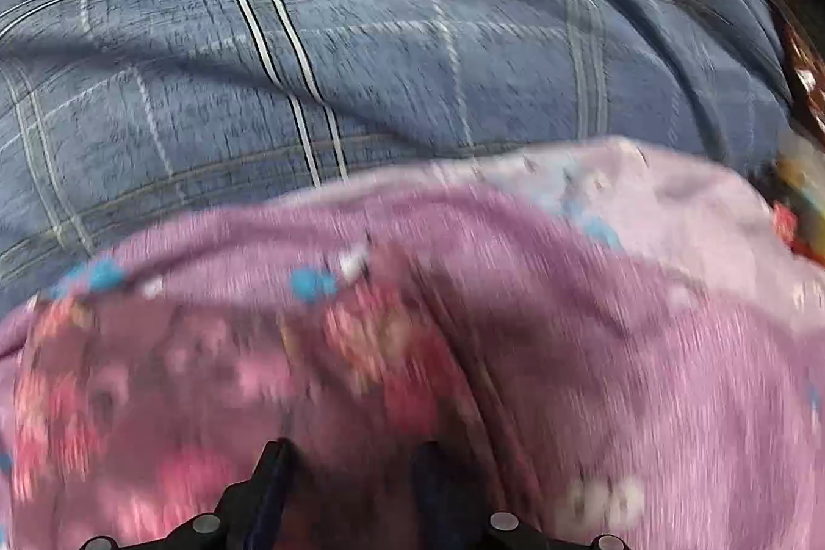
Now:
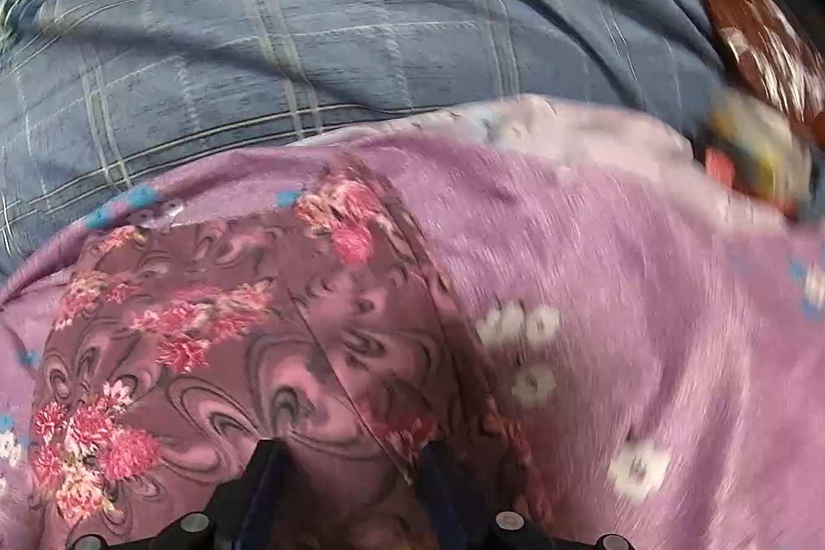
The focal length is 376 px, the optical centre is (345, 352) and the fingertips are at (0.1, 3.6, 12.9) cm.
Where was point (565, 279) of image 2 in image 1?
[659, 445]
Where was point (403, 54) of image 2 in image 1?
[463, 67]
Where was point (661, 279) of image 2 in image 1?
[759, 461]
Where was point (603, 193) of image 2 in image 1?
[722, 337]
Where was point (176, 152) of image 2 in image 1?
[145, 205]
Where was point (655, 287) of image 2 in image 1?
[747, 470]
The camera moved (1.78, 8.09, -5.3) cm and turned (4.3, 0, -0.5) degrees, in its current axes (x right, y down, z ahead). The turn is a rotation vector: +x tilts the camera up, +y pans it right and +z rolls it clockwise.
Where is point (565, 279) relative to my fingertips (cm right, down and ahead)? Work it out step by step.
Same point in image 1: (659, 445)
Lens distortion: too large to triangulate
Estimated depth ≈ 15.4 cm
Right of the camera ≈ 10.5 cm
Down from the camera ≈ -3.4 cm
From the fingertips = (right, down, depth) - fingertips = (10.5, -3.4, 15.4) - (0.1, 3.6, 12.9) = (10.4, -7.0, 2.5) cm
If I closed now, would that point be between the fingertips? no
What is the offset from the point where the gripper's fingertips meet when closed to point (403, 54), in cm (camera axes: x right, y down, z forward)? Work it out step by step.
Same point in image 1: (463, 67)
Lens distortion: too large to triangulate
Estimated depth ≈ 19.4 cm
Right of the camera ≈ 3.9 cm
Down from the camera ≈ -20.4 cm
From the fingertips = (right, down, depth) - fingertips = (3.9, -20.4, 19.4) - (0.1, 3.6, 12.9) = (3.8, -24.0, 6.5) cm
If I closed now, would that point be between the fingertips? no
